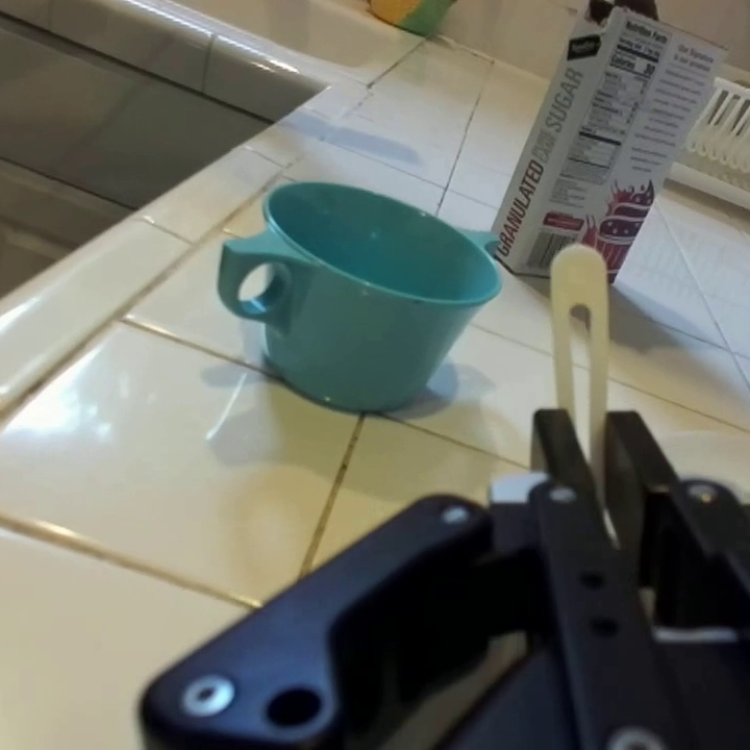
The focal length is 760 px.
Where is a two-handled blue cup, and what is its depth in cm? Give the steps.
Position in the image: (375, 300)
Opposite edges: (266, 222), (442, 359)
Apparent size = sqrt((442 - 266)**2 + (359 - 222)**2) = 223 px
Actual size ~ 8.2 cm
Depth = focal length * actual size / apparent size = 760 * 8.2 / 223 = 27.9 cm
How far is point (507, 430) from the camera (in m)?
0.335
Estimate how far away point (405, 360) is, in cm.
28.6
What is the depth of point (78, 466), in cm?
22.9
